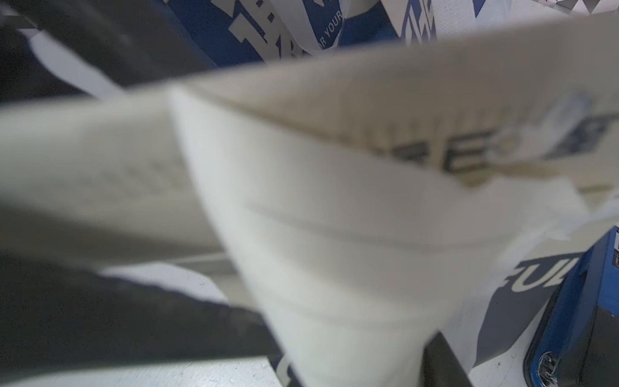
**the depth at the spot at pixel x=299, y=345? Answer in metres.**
0.059 m

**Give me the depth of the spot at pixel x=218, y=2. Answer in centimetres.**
19.0 cm

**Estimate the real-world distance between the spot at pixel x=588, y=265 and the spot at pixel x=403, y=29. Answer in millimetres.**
258 mm

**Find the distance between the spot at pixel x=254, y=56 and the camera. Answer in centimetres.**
21.5 cm

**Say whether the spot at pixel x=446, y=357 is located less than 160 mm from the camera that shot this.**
yes

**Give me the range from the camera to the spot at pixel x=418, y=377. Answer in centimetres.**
6.6 cm

